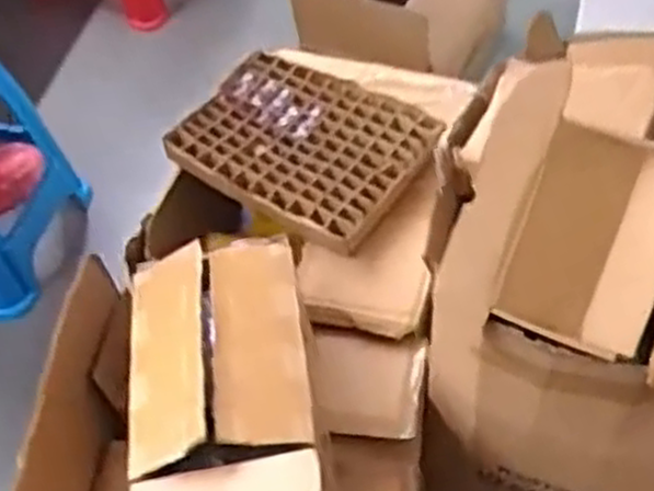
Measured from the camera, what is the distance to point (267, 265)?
3.910 ft

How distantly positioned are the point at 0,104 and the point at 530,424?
1.17 metres

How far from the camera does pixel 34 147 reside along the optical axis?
180.4 centimetres

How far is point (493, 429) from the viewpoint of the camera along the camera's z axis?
1.14 meters

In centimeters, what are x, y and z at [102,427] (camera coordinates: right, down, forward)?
(-30.6, 25.1, 120.5)

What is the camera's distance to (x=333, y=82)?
154.4 cm

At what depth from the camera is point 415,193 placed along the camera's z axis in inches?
54.78

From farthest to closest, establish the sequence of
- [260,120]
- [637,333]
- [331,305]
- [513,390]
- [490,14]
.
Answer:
[490,14], [260,120], [331,305], [513,390], [637,333]

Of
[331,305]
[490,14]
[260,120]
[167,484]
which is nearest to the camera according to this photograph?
[167,484]

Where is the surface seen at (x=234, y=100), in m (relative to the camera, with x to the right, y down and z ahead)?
(-0.151, -0.238, 1.544)

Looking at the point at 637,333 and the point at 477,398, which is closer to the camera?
the point at 637,333

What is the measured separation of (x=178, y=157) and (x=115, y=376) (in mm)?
426

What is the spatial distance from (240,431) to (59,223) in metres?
1.10

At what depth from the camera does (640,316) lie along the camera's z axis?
2.847 feet

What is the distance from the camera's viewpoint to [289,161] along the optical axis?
4.741ft

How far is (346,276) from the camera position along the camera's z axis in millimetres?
1359

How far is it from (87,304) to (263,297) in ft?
0.88

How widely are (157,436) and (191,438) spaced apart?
0.09m

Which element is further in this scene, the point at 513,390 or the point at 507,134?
the point at 513,390

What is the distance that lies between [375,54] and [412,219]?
50.4 centimetres

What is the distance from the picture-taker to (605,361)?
881mm

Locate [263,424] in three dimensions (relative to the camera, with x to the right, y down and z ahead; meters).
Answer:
(-0.071, 0.203, 0.982)

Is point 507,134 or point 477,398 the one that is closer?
point 507,134
